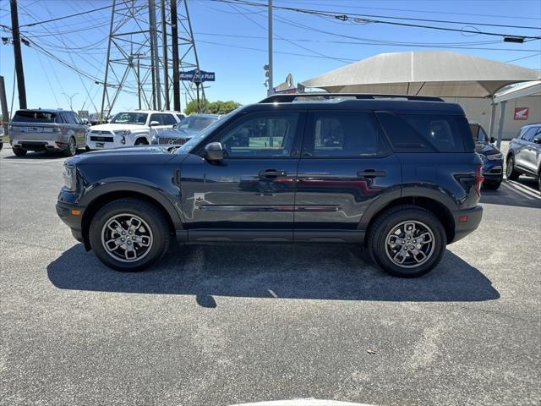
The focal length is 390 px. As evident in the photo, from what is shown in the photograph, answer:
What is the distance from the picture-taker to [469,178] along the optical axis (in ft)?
13.2

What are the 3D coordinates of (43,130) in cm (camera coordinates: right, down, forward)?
(-815, -260, 1405)

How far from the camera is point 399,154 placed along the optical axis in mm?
4023

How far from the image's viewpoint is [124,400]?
230 cm

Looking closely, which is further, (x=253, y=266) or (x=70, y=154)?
(x=70, y=154)

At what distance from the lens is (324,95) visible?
438 centimetres

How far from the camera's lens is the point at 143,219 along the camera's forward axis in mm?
4070

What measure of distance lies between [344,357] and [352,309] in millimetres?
761

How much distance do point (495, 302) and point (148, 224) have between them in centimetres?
348

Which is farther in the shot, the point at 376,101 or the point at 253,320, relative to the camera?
the point at 376,101

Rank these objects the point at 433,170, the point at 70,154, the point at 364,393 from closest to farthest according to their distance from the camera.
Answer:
the point at 364,393, the point at 433,170, the point at 70,154

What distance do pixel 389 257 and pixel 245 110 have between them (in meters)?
2.16

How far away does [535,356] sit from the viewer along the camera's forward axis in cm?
280

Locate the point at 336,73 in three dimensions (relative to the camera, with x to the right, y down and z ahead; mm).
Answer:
(2677, -5301, 15992)

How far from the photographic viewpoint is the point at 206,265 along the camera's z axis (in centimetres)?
445

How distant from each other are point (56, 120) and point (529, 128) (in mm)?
15463

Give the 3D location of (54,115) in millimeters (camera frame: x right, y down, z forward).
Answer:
(-7910, -3204, 14336)

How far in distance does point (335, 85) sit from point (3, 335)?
14.3 meters

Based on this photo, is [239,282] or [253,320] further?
[239,282]

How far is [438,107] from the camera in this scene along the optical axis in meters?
4.11

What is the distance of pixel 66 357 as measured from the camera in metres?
2.70

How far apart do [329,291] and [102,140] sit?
11451mm

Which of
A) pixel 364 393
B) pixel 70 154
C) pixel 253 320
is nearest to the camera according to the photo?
pixel 364 393
